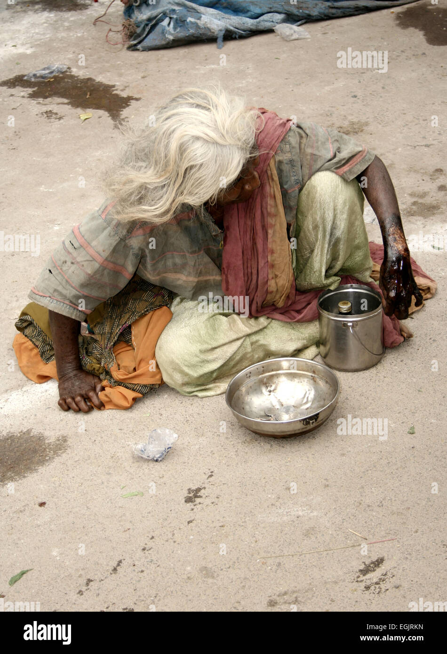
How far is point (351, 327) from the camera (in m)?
2.945
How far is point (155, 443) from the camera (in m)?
2.691
